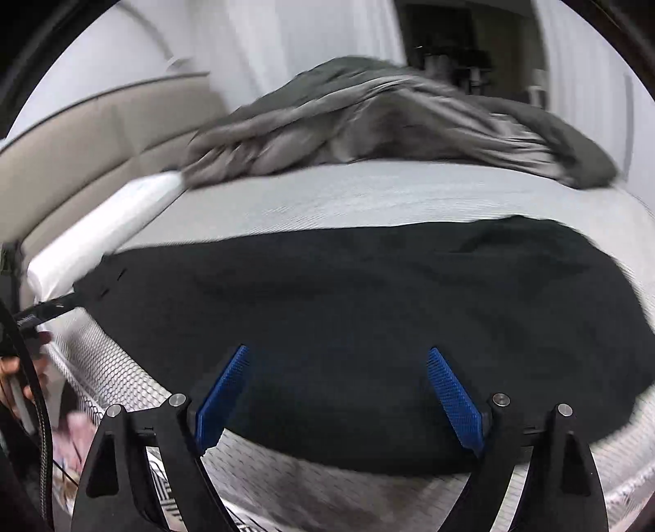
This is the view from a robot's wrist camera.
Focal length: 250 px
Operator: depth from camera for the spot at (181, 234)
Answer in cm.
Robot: about 48.7 cm
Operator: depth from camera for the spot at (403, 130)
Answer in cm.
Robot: about 59.5 cm
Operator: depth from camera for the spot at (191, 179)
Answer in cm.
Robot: about 72.9 cm
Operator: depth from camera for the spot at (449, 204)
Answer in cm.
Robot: about 39.7 cm
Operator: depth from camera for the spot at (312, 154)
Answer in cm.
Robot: about 68.6 cm
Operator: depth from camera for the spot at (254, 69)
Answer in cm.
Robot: about 138.3 cm
